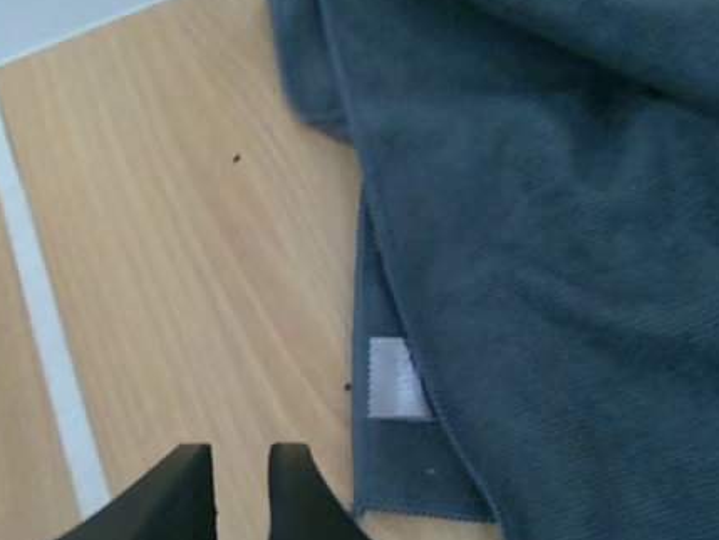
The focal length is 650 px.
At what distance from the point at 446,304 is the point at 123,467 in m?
0.140

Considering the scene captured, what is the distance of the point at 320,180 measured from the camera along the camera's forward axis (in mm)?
293

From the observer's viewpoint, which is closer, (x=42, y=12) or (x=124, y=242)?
(x=124, y=242)

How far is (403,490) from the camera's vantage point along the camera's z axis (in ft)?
0.729

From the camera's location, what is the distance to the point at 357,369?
245 millimetres

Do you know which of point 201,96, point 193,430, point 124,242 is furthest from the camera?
point 201,96

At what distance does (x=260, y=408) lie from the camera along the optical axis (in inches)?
9.76

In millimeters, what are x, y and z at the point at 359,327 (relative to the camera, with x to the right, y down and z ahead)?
(0, 22, 252)

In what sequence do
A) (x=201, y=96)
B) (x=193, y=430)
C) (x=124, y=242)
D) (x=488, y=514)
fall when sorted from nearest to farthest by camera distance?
(x=488, y=514)
(x=193, y=430)
(x=124, y=242)
(x=201, y=96)

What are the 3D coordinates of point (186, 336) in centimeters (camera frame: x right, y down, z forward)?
(-7.1, 2.7, 26.2)

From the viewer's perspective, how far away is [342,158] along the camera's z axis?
298 mm

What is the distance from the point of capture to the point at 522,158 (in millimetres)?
272

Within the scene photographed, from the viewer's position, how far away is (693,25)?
245 millimetres

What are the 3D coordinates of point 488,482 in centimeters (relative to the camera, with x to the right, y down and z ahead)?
(4.4, 7.3, 22.4)

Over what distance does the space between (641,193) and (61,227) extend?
246mm

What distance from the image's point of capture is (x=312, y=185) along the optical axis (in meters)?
0.293

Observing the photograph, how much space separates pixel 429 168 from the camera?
271mm

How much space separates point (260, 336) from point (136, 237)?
0.076 m

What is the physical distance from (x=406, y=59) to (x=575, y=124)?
0.269 ft

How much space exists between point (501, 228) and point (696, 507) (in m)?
0.121

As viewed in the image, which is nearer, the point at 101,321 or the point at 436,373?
the point at 436,373

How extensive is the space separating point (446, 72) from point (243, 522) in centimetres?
20.9
